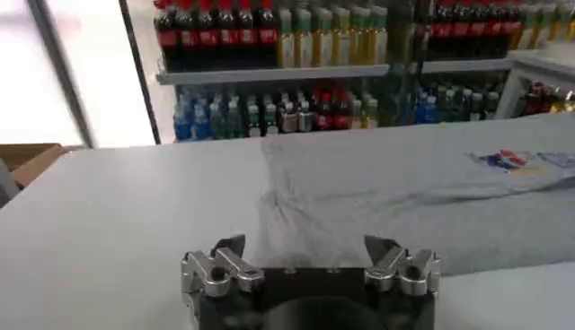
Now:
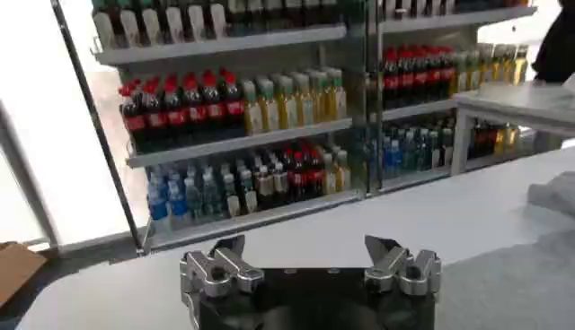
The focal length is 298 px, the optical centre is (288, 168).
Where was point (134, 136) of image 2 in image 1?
[165, 53]
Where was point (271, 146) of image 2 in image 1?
[301, 83]
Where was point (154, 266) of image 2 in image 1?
[158, 155]
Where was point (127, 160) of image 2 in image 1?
[157, 76]
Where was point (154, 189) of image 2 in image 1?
[180, 109]
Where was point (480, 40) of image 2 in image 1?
out of view
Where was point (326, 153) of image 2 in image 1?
[356, 100]
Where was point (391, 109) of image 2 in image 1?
[435, 61]
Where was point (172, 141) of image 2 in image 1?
[202, 63]
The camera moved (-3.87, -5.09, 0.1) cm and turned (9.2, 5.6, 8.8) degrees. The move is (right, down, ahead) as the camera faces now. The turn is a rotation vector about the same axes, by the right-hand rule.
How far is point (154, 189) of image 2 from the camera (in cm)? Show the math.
Match in image 1: (180, 109)
Lens distortion: small
Corrected for the turn = (180, 109) rotated by (-9.2, -5.6, -8.8) degrees = (143, 176)
Parallax in y = 176 - 189 = -13 px
Pixels from centre = 176 - 168 = 8 px
Depth = (focal length × move down - pixels from centre × move ahead) / parallax = (298 × (-5.09) - 8 × 0.1) / (-13) = (-1516.82 - 0.8) / (-13) = -1517.62 / (-13) = 116.7 cm
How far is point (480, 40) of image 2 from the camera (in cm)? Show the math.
Match in image 1: out of view, so can't triangulate
Estimated depth ≈ 168.6 cm
